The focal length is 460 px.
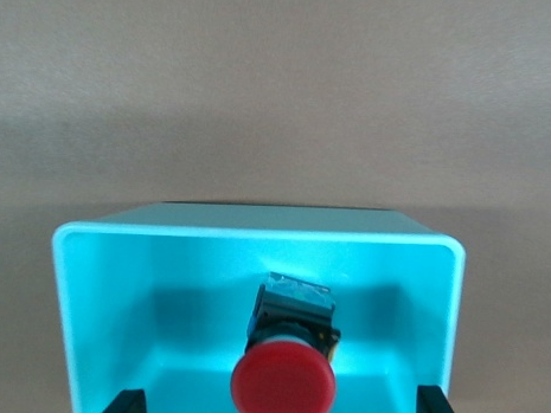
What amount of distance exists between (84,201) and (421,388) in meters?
0.175

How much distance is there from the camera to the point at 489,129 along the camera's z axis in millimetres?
208

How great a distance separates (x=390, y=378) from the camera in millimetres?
228

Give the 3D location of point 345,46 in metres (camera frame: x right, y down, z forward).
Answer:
(0.031, -0.071, 0.206)

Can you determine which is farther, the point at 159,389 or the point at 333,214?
the point at 159,389

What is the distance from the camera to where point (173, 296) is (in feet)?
0.771

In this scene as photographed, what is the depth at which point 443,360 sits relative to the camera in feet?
0.538

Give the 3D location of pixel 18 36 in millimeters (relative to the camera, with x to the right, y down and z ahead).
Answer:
(-114, -76, 216)

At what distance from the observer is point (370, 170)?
0.216 m

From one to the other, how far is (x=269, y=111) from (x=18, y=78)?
115 millimetres

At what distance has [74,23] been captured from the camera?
21.3cm

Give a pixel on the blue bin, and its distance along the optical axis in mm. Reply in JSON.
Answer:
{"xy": [78, 328], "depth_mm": 172}

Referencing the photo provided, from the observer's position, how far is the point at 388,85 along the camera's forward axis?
20.7 centimetres

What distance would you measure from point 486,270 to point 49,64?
22.9 cm

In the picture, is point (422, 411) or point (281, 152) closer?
point (422, 411)

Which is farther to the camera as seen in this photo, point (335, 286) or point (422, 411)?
point (335, 286)

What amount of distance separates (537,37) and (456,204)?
0.082m

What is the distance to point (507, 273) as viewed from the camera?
22.1 cm

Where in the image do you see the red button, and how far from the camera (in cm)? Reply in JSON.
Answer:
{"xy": [283, 384], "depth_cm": 15.4}
